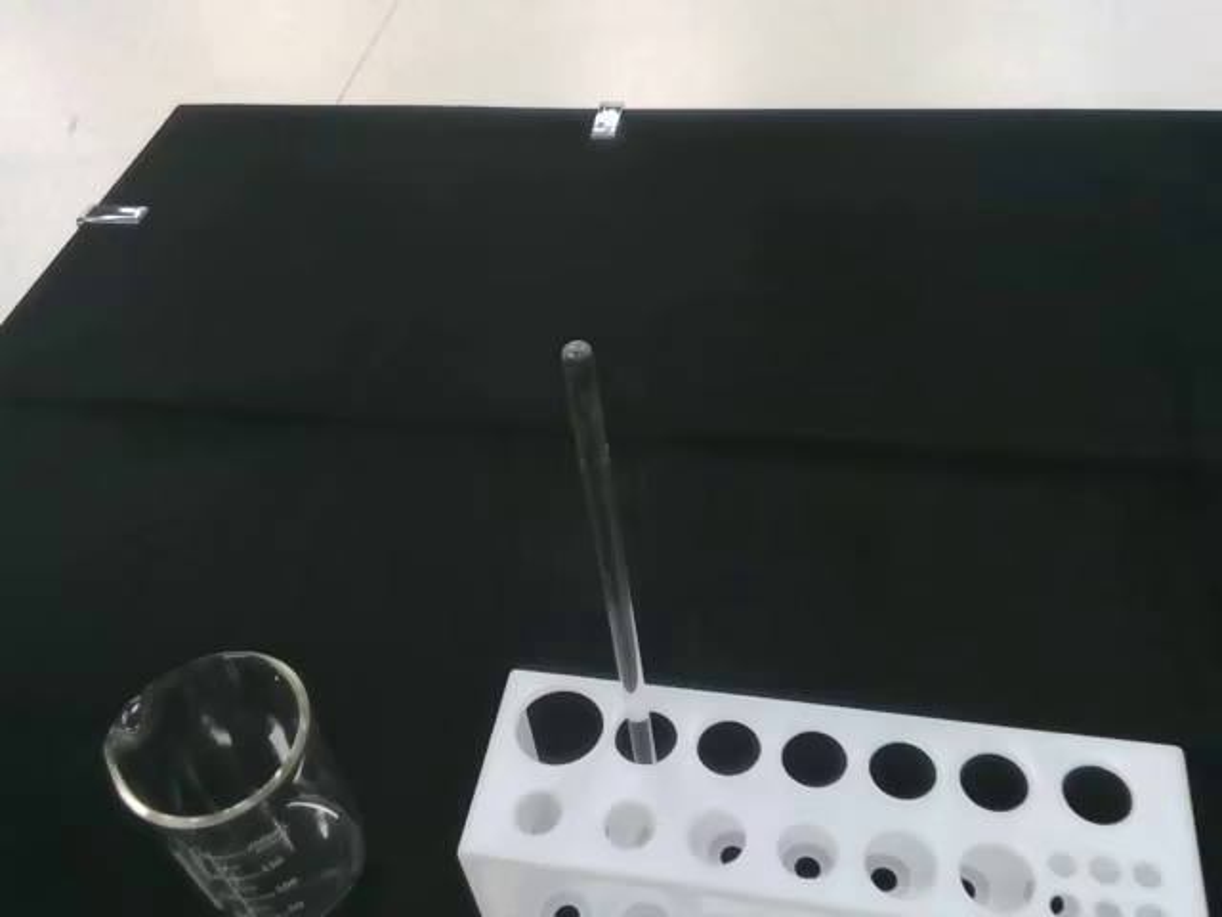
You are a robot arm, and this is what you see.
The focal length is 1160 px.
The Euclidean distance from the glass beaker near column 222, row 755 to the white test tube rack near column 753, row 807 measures 20.3 cm.
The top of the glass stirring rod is 24.5 cm above the table.
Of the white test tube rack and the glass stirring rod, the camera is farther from the white test tube rack.
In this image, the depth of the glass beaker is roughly 44.3 cm.
